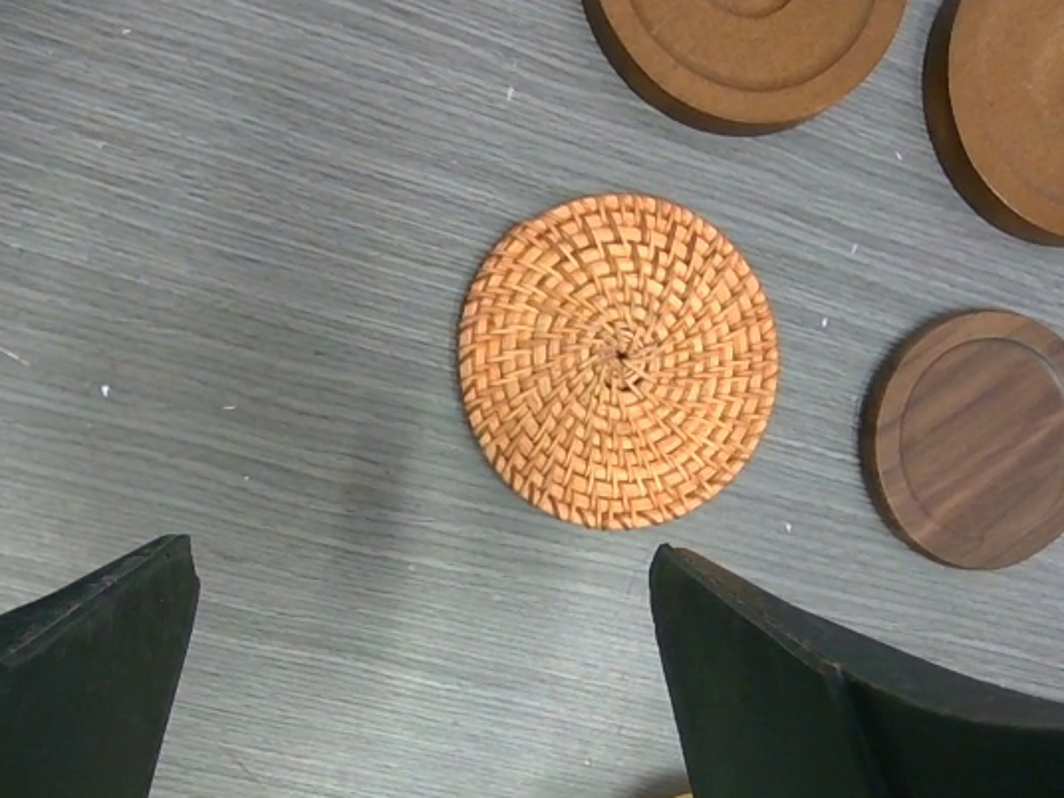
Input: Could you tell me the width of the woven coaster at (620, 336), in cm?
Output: 10.6
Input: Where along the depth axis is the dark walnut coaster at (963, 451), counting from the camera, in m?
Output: 0.264
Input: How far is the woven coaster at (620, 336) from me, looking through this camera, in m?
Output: 0.247
